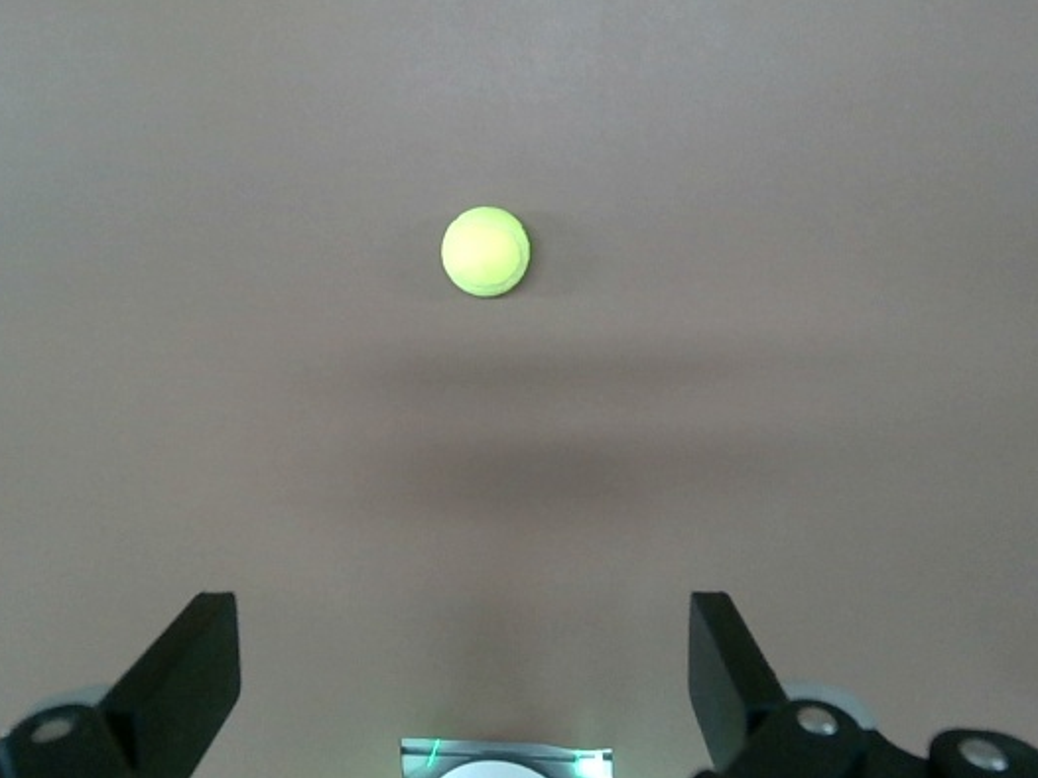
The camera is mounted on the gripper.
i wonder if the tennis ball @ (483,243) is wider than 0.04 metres yes
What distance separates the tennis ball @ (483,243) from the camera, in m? The estimated depth of the tennis ball @ (483,243) from the camera is 0.551 metres.
